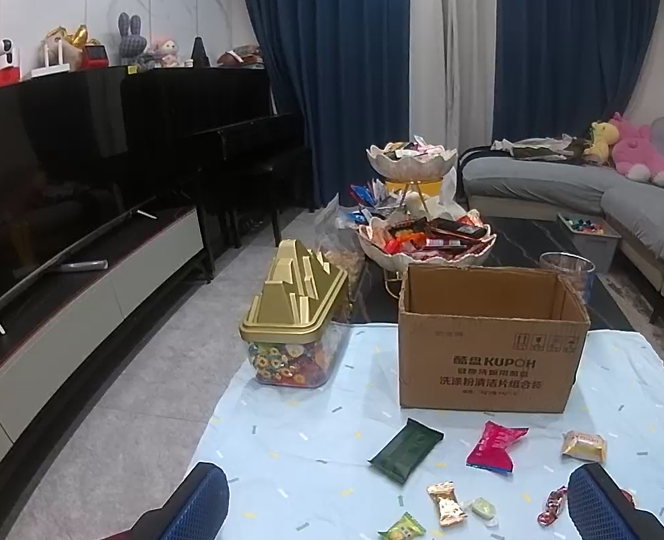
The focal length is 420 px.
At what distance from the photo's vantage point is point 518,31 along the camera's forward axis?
2286 millimetres

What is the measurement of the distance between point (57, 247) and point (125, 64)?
2.870ft

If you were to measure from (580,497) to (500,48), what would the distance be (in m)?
2.991

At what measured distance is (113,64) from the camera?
5.391 feet

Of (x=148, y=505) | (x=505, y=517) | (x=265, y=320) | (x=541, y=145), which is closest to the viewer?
(x=505, y=517)

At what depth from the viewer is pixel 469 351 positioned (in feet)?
1.524

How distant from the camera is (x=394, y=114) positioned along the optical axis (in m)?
2.664

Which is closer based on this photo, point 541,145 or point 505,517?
point 505,517

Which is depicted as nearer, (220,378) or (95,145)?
(220,378)

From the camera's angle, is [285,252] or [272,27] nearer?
[285,252]

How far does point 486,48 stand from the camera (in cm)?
242.6

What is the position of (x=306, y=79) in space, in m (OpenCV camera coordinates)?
(-0.217, -1.351, 2.708)

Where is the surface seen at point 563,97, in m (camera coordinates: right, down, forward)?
(1.529, -1.297, 2.409)

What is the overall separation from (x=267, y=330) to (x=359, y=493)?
0.833 ft

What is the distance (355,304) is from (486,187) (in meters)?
1.510

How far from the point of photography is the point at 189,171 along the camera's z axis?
6.148 feet

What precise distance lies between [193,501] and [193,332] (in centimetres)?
161.5

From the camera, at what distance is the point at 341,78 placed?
2.628m

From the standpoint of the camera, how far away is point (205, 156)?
1828mm

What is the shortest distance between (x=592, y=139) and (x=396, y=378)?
258.1 centimetres

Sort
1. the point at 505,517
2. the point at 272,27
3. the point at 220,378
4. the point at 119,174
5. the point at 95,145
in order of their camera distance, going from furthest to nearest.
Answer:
the point at 272,27, the point at 119,174, the point at 95,145, the point at 220,378, the point at 505,517

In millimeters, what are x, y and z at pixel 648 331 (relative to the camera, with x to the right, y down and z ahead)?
(1216, 188, 1251)

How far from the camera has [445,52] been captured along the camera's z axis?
2.461 m
